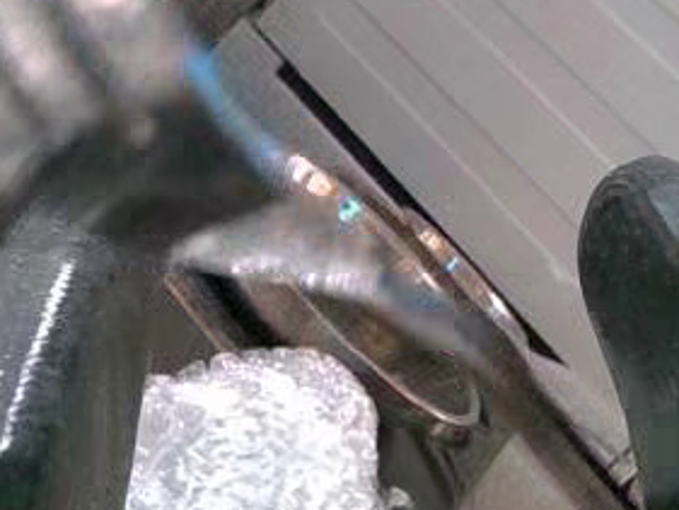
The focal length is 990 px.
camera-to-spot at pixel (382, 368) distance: 46.0 centimetres
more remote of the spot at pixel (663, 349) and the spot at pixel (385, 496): the spot at pixel (385, 496)
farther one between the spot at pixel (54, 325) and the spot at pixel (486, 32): the spot at pixel (486, 32)
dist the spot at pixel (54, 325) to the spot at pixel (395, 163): 73.8 centimetres
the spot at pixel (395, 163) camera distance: 79.7 centimetres
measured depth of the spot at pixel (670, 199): 8.7 centimetres
